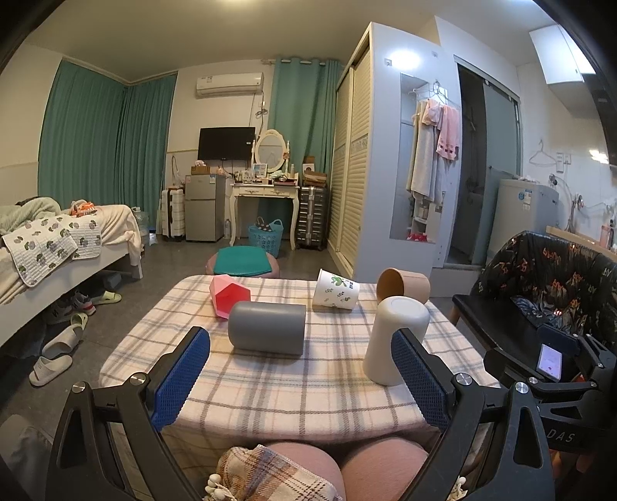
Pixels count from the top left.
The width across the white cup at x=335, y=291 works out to 80 millimetres.
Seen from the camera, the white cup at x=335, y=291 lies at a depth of 423 millimetres.
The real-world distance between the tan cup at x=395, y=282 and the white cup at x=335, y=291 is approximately 144 millimetres.
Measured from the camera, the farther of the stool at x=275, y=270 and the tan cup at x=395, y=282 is the stool.
